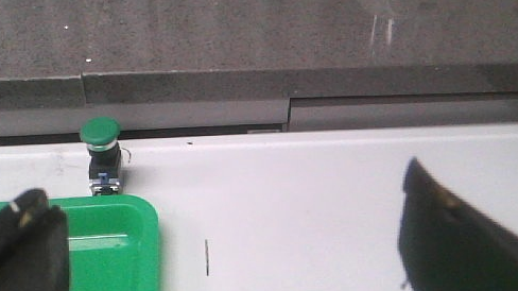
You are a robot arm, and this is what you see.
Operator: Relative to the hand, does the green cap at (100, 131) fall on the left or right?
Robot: Left
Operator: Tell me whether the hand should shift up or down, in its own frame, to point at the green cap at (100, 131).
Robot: Down
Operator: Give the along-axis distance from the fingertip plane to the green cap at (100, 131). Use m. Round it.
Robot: Around 0.36 m
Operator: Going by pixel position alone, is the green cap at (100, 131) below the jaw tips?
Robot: No
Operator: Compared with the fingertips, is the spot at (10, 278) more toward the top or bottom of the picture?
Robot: Bottom
